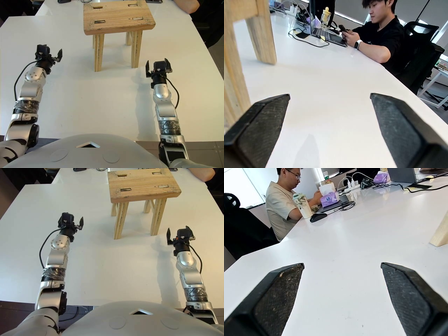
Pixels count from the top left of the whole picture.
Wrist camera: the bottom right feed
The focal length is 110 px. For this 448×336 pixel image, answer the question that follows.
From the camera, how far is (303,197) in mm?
690

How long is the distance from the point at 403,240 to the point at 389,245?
0.03 m

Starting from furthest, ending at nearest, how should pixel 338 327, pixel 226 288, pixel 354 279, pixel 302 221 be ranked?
1. pixel 302 221
2. pixel 226 288
3. pixel 354 279
4. pixel 338 327

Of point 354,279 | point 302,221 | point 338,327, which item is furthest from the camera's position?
point 302,221

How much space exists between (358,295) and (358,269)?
5.7 cm

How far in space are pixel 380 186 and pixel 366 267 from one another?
835 millimetres

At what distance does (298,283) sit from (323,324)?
0.314ft

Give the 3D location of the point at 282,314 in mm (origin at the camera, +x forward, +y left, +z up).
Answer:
(65, 35, -34)

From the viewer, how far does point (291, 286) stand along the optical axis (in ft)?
0.25

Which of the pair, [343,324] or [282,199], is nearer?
[343,324]

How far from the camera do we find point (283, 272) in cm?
7.0

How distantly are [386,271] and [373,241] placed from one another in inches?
7.67

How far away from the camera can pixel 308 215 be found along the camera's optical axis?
721mm

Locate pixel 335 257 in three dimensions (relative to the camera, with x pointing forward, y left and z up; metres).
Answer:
(0.271, 0.010, 0.005)

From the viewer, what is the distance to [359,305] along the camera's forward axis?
155 millimetres

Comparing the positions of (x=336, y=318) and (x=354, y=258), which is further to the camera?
(x=354, y=258)

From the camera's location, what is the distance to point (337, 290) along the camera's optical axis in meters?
0.19

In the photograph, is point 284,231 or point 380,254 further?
point 284,231

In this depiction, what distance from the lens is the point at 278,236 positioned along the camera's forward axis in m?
0.95

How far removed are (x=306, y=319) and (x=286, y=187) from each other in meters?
1.09

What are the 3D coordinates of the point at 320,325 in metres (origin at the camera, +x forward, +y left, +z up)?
(0.151, 0.028, -0.094)

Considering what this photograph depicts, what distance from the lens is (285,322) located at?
0.224 ft

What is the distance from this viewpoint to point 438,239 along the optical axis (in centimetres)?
18.8
